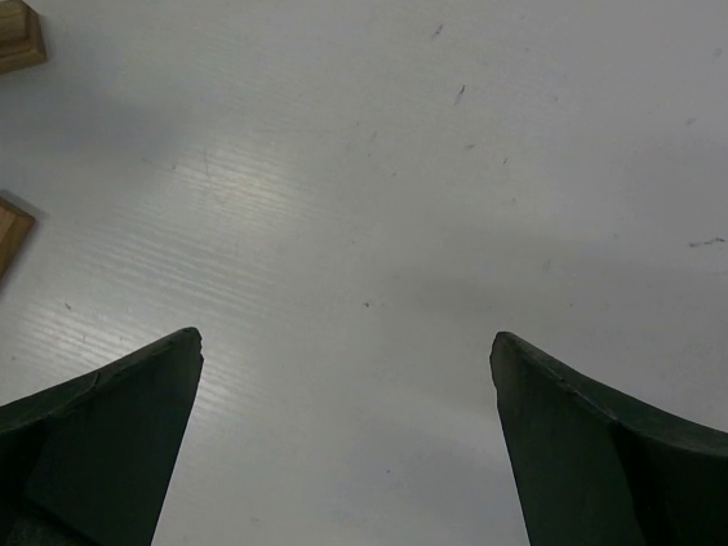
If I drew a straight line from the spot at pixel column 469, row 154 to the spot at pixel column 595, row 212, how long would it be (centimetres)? 7 centimetres
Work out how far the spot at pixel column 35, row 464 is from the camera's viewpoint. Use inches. 3 inches
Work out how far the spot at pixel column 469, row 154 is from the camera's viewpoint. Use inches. 11 inches
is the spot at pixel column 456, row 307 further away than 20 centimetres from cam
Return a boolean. true
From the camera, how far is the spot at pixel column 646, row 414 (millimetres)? 86 millimetres
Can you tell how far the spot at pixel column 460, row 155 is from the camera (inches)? 11 inches
